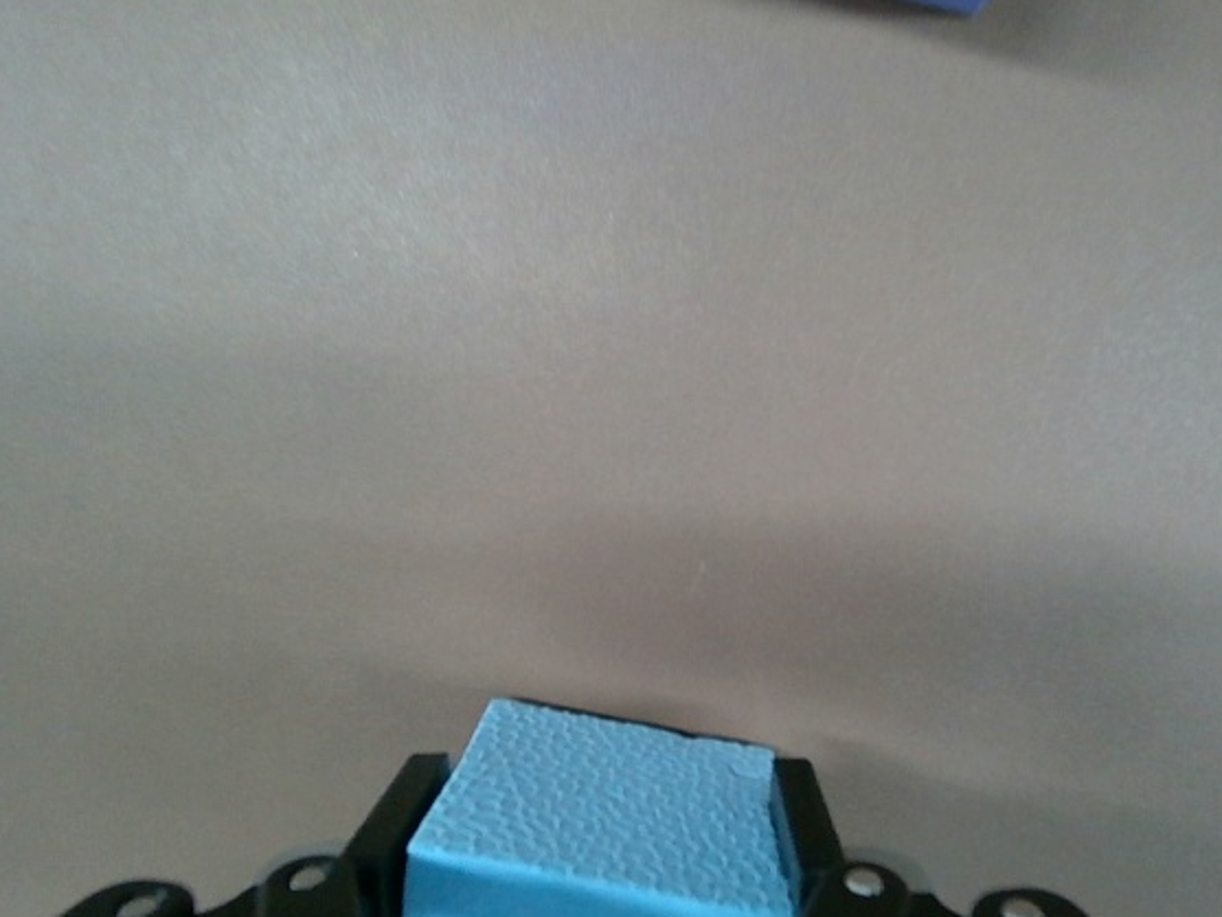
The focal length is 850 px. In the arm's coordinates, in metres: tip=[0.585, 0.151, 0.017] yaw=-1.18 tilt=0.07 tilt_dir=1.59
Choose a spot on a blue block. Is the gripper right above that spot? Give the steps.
Blue block: pixel (593, 865)
Where the gripper would land: (614, 799)
Offset right in the picture ≈ 0.002 m
Offset up in the picture ≈ 0.007 m, after correcting for the viewing angle (in raw pixels, the point is below the landing spot)
Picture right, in the arm's axes = (cos(yaw), sin(yaw)) = (cos(-1.18), sin(-1.18)) = (0.381, -0.925)
Picture up, in the arm's axes = (-sin(yaw), cos(yaw)) = (0.925, 0.381)
Move = offset right × picture right + offset up × picture up = 0.002 × (0.381, -0.925) + 0.007 × (0.925, 0.381) = (0.007, 0.001) m
Target = tip + move = (0.585, 0.151) + (0.007, 0.001) = (0.592, 0.152) m
Distance to move = √(0.007² + 0.001²) = 0.007 m
Lined up (within 0.02 m)? 0.007 < 0.02, so yes
